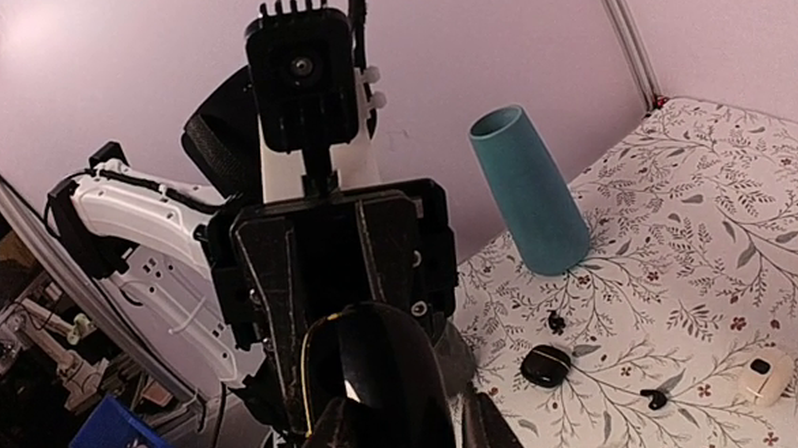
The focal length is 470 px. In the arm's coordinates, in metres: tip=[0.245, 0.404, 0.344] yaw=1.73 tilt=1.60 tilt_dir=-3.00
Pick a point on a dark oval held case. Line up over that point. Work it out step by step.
Dark oval held case: pixel (375, 396)
Where the gripper would land: (409, 413)
Error right in the image ≈ -0.001 m
Error up in the image ≈ -0.004 m
Image right, in the arm's axes = (cos(yaw), sin(yaw)) = (cos(1.73), sin(1.73)) = (-0.159, 0.987)
Image up, in the arm's axes = (-sin(yaw), cos(yaw)) = (-0.987, -0.159)
Move = error right · image right + error up · image up = -0.001 · (-0.159, 0.987) + (-0.004) · (-0.987, -0.159) = (0.004, 0.000) m
New position = tip + move = (0.245, 0.404) + (0.004, 0.000) = (0.249, 0.404) m
Length of the move = √(0.004² + 0.000²) = 0.004 m
Lined up to begin with (within 0.02 m)? 0.004 < 0.02, so yes
